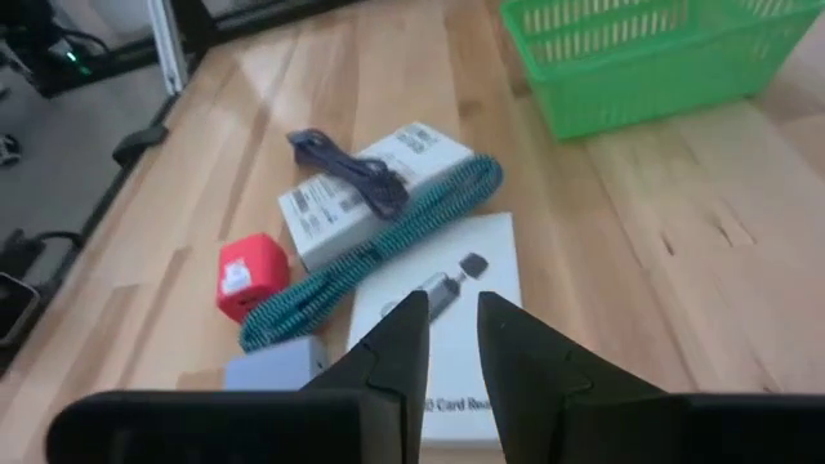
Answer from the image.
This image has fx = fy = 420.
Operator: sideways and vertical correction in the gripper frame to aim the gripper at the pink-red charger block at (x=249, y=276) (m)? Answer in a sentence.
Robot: In the gripper's own frame, pointing the fingers straight at the pink-red charger block at (x=249, y=276) calls for a shift of 0.100 m to the left and 0.046 m down.
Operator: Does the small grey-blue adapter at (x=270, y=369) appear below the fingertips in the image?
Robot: Yes.
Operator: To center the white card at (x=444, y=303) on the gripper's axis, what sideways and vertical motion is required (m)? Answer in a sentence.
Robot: The alignment correction needed for the white card at (x=444, y=303) in the gripper frame is 0.004 m to the right and 0.047 m down.
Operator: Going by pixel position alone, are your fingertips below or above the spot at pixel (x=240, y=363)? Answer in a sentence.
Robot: The fingertips appear above the spot at pixel (x=240, y=363) in the image.
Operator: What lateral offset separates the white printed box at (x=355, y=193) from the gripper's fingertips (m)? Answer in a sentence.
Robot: Compared with the fingertips, the white printed box at (x=355, y=193) sits off to the side by 0.046 m to the left.
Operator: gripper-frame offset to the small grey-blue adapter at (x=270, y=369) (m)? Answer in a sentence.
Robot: In the gripper frame, the offset from the fingertips to the small grey-blue adapter at (x=270, y=369) is 0.077 m to the left, 0.071 m down and 0.064 m forward.
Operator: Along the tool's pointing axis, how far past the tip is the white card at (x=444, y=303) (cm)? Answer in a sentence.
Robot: Projected onto the approach axis, the distance from the fingertips to the white card at (x=444, y=303) comes to 8.3 cm.
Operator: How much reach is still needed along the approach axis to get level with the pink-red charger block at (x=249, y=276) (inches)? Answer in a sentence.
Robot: The axial distance from the jaws to the pink-red charger block at (x=249, y=276) is 4.3 in.
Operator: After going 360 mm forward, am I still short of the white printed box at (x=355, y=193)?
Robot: No.
